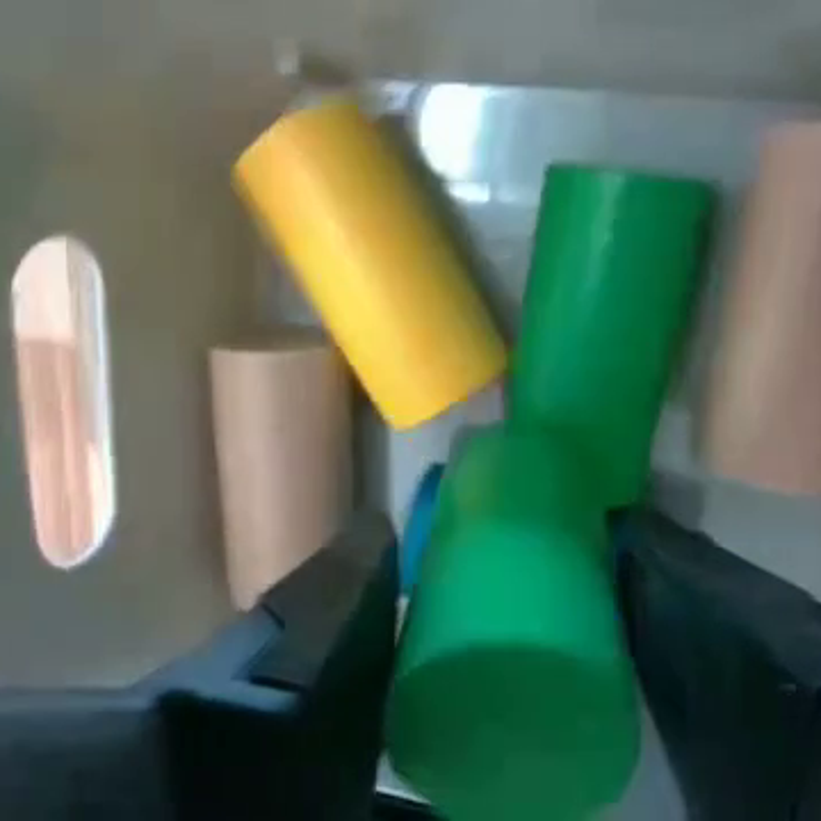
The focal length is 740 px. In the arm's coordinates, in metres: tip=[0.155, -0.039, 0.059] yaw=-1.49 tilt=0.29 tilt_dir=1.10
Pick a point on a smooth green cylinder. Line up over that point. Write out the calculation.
Smooth green cylinder: at (514, 628)
Spot straight below the gripper: (506, 546)
Offset right in the picture ~ 0.006 m
Offset up in the picture ~ 0.004 m
Picture right, in the arm's axes = (cos(yaw), sin(yaw)) = (cos(-1.49), sin(-1.49)) = (0.081, -0.997)
Picture up, in the arm's axes = (-sin(yaw), cos(yaw)) = (0.997, 0.081)
Move = offset right * picture right + offset up * picture up = 0.006 * (0.081, -0.997) + 0.004 * (0.997, 0.081) = (0.004, -0.006) m
New position = tip + move = (0.155, -0.039) + (0.004, -0.006) = (0.159, -0.045) m
Distance to move = sqrt(0.004**2 + (-0.006)**2) = 0.007 m
Lined up before moving (within 0.02 m)? 0.007 < 0.02, so yes
